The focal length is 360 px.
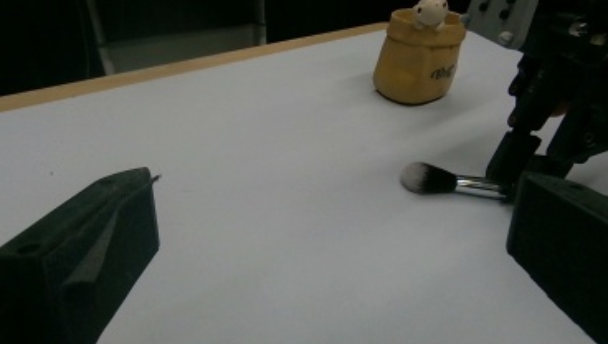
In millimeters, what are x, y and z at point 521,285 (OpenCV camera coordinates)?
(114, 59, 191)

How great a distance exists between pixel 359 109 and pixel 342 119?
0.094ft

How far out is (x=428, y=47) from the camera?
32.7cm

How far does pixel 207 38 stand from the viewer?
5.619ft

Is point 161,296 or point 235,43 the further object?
point 235,43

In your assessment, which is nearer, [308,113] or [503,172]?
[503,172]

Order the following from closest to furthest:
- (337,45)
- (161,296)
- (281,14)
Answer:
1. (161,296)
2. (337,45)
3. (281,14)

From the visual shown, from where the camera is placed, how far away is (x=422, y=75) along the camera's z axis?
341 mm

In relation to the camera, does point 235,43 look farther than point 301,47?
Yes

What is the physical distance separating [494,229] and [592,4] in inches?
5.03

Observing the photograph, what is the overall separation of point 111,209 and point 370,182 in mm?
206

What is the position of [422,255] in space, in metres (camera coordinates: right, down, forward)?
(0.067, 0.047, 0.205)

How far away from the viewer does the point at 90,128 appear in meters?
0.306

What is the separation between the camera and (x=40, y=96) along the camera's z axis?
1.246 ft

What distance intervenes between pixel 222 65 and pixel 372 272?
342mm

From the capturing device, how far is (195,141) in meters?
0.294

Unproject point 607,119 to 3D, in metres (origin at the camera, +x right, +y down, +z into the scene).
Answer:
(0.155, -0.027, 0.185)

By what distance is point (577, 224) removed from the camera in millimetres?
71

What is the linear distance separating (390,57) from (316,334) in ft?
0.901

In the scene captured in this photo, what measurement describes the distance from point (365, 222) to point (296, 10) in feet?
5.836

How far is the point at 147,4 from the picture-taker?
1492 mm

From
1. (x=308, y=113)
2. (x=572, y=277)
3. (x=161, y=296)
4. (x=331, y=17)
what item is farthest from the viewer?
(x=331, y=17)

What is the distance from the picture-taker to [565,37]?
18.4cm
